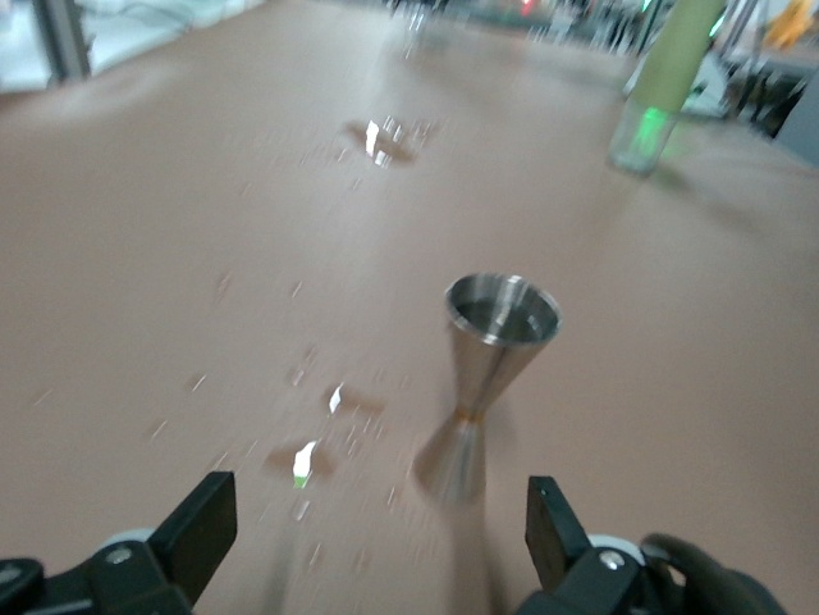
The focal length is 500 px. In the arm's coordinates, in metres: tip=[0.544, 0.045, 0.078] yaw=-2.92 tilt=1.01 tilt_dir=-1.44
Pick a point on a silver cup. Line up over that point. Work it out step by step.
Silver cup: pixel (504, 320)
Where the gripper would land: (365, 608)
Error right in the picture ≈ 0.050 m
Error up in the picture ≈ 0.083 m
Picture right, in the arm's axes = (cos(yaw), sin(yaw)) = (cos(-2.92), sin(-2.92)) = (-0.976, -0.220)
Picture up, in the arm's axes = (-sin(yaw), cos(yaw)) = (0.220, -0.976)
Move = error right × picture right + error up × picture up = 0.050 × (-0.976, -0.220) + 0.083 × (0.220, -0.976) = (-0.031, -0.092) m
New position = tip + move = (0.544, 0.045) + (-0.031, -0.092) = (0.513, -0.047) m
Length of the move = √((-0.031)² + (-0.092)²) = 0.097 m
Already lined up (within 0.02 m)? 0.097 ≥ 0.02, so no
